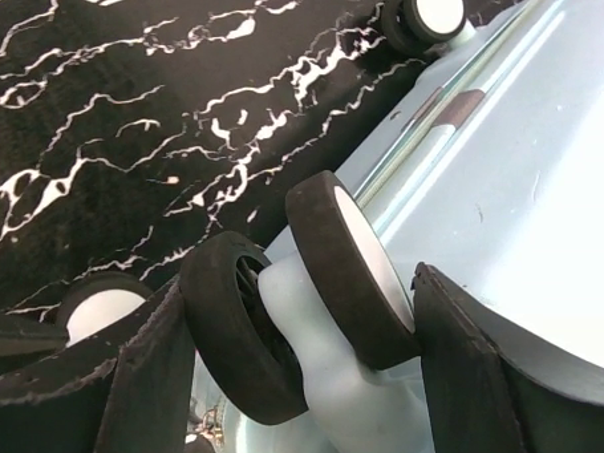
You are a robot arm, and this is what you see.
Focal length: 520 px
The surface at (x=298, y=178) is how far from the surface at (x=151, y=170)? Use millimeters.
106
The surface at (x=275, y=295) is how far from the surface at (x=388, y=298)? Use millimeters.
29
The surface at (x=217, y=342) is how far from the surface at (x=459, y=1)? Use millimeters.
376
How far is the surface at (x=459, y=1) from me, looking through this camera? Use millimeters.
404
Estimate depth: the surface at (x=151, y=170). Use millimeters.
328
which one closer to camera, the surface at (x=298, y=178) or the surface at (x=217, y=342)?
surface at (x=217, y=342)
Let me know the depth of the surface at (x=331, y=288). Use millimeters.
124
